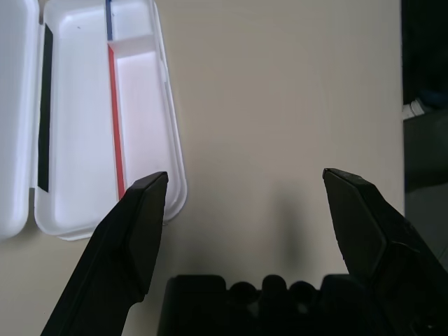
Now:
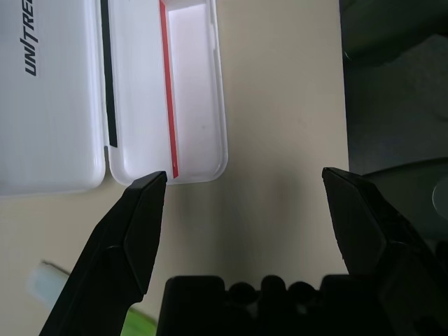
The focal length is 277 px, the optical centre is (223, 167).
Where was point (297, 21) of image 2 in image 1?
[359, 124]
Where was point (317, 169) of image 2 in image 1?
hidden
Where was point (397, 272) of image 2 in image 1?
on the gripper
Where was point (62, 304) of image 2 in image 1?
on the gripper
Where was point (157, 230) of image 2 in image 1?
on the gripper
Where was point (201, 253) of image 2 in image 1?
out of view
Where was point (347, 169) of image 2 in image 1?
hidden
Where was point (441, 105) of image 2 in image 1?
hidden
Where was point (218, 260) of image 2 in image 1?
out of view
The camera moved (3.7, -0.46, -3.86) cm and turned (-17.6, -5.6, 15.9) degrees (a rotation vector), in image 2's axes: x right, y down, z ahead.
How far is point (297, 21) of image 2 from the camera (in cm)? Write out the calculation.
Match in image 1: (359, 124)
Lens distortion: small
Without the rotation = (359, 124) rotated by (17.6, 5.6, -15.9) degrees = (381, -24)
Shift in x = 381 - 297 = 84 px
Pixels from centre = 381 - 223 = 158 px
Depth = (focal length · move right - pixels from centre · move ahead) / shift = (277 · 3.7 - 158 · (-3.86)) / 84 = (1024.9 - (-609.88)) / 84 = 1634.78 / 84 = 19.5 cm
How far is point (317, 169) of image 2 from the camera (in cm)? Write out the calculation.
Match in image 1: hidden, so can't triangulate
Depth ≈ 18.6 cm
